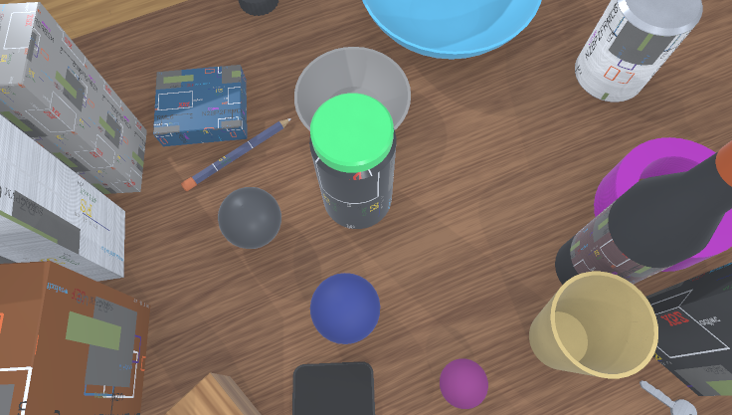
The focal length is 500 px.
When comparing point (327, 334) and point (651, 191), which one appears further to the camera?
point (327, 334)

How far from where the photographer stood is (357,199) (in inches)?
16.23

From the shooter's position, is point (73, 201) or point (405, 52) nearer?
point (73, 201)

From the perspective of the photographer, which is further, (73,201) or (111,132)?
(111,132)

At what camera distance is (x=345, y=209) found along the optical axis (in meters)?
0.44

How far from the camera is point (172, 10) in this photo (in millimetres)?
589

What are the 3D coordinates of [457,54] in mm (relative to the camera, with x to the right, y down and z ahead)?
(89, -150, 497)

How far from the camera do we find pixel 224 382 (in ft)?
1.31

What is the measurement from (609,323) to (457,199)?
0.17 metres

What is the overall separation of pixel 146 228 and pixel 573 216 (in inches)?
16.32

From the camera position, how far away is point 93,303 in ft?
1.21

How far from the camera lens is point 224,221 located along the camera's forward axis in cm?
44.1

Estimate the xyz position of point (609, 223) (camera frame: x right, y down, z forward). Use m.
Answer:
(0.175, 0.011, 0.363)

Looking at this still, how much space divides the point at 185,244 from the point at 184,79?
171 mm

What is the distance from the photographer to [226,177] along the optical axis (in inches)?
20.07

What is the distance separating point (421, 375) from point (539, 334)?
0.352 feet

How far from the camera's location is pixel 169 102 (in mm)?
512
